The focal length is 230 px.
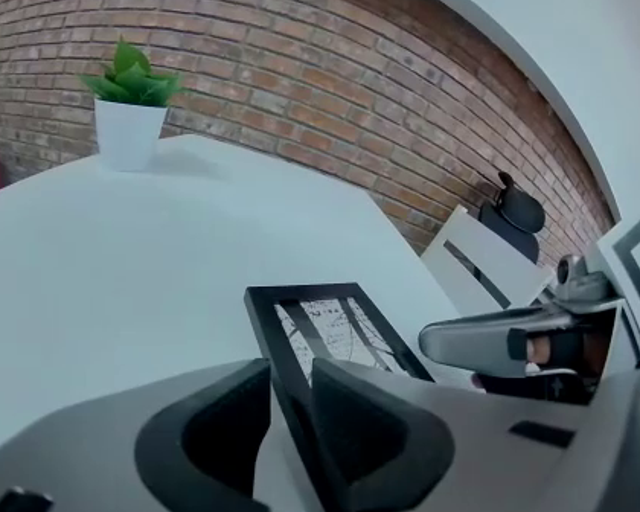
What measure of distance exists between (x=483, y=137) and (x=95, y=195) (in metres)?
1.08

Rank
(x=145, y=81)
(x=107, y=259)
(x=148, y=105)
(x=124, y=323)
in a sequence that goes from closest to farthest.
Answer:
1. (x=124, y=323)
2. (x=107, y=259)
3. (x=145, y=81)
4. (x=148, y=105)

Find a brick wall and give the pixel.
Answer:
(299, 20)

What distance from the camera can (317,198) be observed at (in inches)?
18.11

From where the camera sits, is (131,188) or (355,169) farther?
(355,169)

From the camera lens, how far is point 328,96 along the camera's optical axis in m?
0.59

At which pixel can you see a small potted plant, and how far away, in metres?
[128, 102], 0.198 metres

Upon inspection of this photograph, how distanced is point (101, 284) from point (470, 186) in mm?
1056

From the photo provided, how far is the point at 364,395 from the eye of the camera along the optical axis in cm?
7.6

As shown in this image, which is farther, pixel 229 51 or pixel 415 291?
pixel 229 51

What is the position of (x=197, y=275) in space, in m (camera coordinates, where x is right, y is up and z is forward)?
(-0.101, -0.017, 0.174)

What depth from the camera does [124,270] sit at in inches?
5.55

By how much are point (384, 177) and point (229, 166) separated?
1.724 feet

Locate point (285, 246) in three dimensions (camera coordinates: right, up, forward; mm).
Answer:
(-40, 11, 266)

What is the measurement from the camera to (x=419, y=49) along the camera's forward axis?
1.758 ft

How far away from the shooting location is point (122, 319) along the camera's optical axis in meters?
0.11

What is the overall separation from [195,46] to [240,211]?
24.02 inches

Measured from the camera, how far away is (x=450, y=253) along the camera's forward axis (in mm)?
668

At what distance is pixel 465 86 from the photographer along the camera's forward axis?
0.61m
